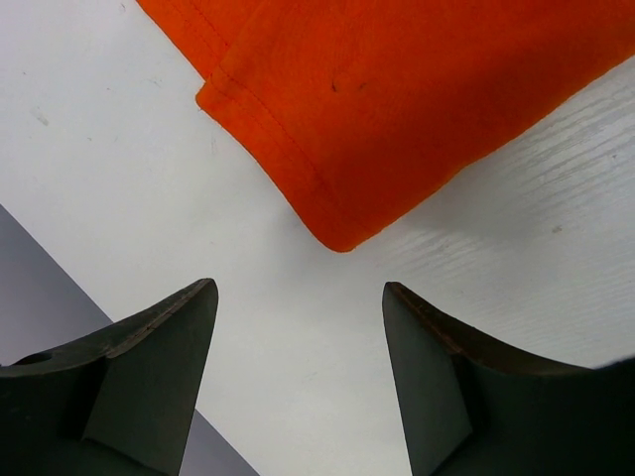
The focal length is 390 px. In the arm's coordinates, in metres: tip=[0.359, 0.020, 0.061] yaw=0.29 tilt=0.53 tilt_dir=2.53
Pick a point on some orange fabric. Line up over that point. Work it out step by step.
Orange fabric: at (362, 101)
Going straight down, the gripper lands at: (326, 251)
Error right in the image ≈ 0.014 m
Error up in the image ≈ 0.065 m
Image right, in the arm's axes = (cos(yaw), sin(yaw)) = (cos(0.29), sin(0.29)) = (0.958, 0.286)
Image up, in the arm's axes = (-sin(yaw), cos(yaw)) = (-0.286, 0.958)
Move = error right * image right + error up * image up = 0.014 * (0.958, 0.286) + 0.065 * (-0.286, 0.958) = (-0.005, 0.066) m
New position = tip + move = (0.359, 0.020) + (-0.005, 0.066) = (0.354, 0.086) m
Distance to move = sqrt((-0.005)^2 + 0.066^2) = 0.066 m
Lined up before the move (within 0.02 m)? 0.066 >= 0.02, so no
